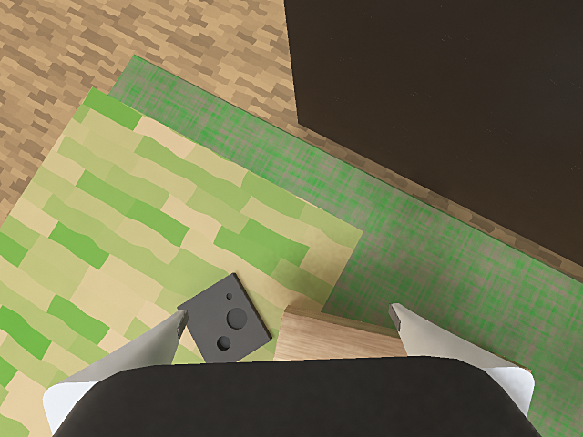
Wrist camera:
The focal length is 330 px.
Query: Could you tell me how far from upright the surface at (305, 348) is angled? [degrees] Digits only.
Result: 90
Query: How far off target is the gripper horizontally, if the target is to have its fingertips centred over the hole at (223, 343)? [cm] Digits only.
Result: 8.8
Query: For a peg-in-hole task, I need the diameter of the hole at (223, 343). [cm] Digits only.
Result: 1.3
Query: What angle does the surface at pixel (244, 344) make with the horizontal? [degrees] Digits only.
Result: 0
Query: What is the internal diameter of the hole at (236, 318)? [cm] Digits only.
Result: 2.0
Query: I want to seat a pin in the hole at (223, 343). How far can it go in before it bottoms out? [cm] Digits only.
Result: 1.1
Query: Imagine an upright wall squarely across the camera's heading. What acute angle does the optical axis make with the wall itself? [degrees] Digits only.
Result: 9
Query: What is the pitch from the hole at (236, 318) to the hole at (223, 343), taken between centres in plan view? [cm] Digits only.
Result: 2.5
